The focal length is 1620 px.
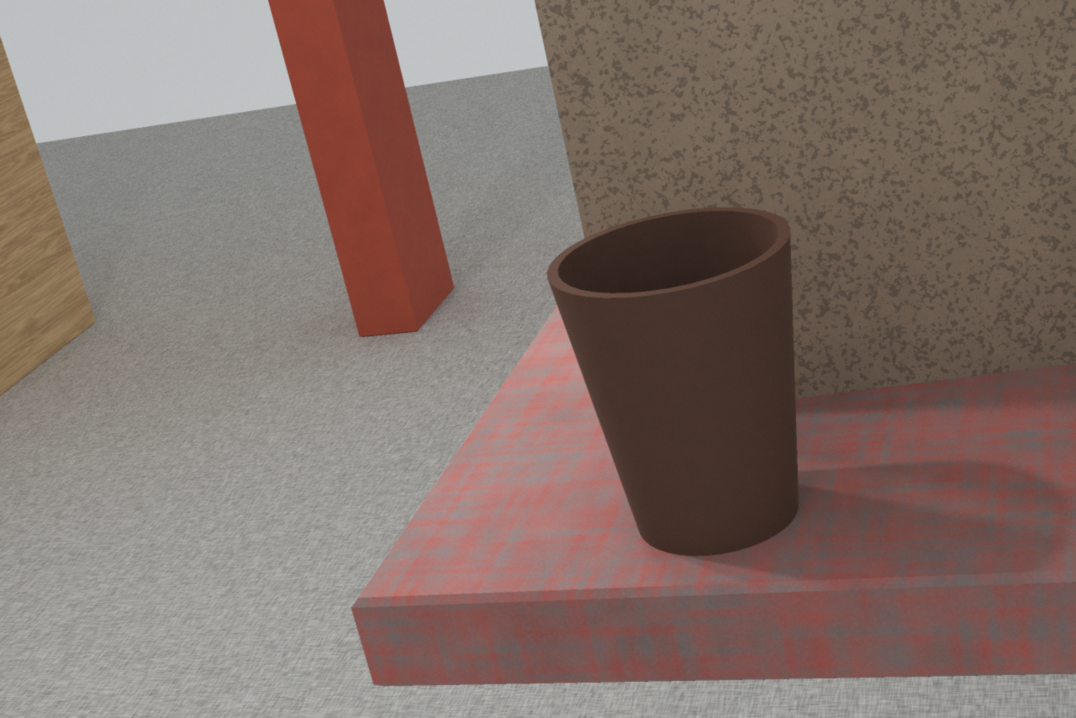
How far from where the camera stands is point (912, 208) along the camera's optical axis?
48.9 cm

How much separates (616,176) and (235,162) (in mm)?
4606

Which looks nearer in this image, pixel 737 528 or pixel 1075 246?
pixel 737 528

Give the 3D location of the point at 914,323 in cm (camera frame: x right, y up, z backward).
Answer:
(11.7, 1.1, -50.3)

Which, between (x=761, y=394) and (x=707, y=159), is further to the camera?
(x=707, y=159)

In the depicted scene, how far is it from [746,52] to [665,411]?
12.3 centimetres

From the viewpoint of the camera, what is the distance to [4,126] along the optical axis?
11.388ft

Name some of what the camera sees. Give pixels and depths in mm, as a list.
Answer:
- cup (691,370): 411 mm

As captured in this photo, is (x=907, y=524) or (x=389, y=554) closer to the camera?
(x=907, y=524)

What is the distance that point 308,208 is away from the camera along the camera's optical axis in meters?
4.272

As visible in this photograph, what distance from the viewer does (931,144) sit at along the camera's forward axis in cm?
48.0

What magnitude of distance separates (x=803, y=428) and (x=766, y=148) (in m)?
0.086

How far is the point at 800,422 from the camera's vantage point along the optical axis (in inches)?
19.78

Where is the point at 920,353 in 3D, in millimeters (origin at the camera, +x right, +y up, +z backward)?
(120, 2, -507)

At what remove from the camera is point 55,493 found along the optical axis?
2.833 m

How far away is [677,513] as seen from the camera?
43.4 centimetres

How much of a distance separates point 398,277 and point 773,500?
2.757 metres

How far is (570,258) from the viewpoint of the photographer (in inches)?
17.51
